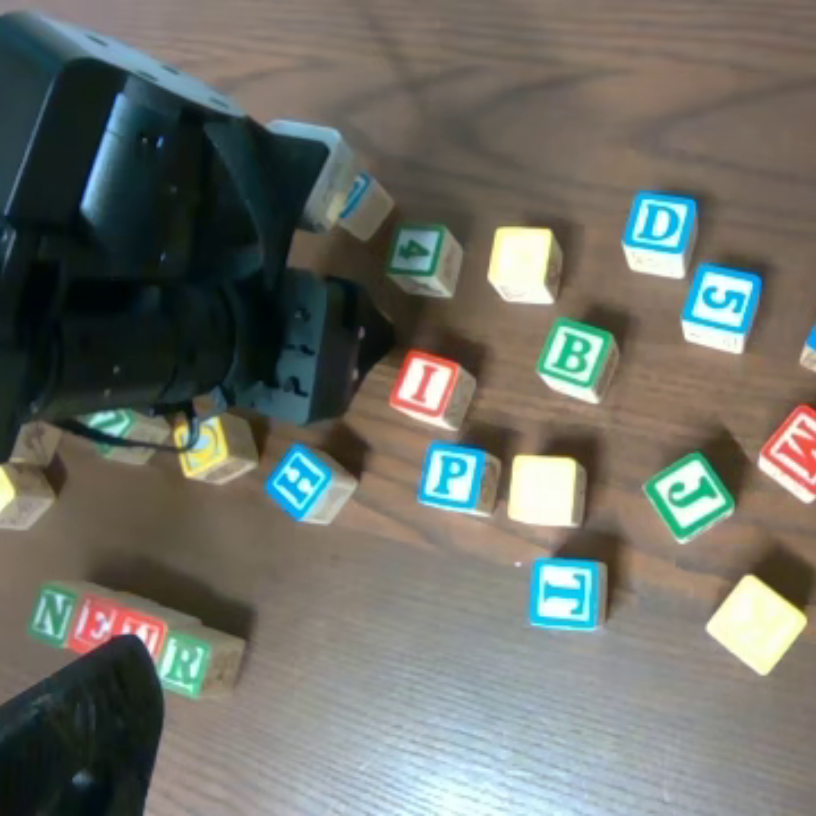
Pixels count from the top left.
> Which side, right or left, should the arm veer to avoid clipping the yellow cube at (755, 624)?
left
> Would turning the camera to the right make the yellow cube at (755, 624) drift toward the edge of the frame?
no
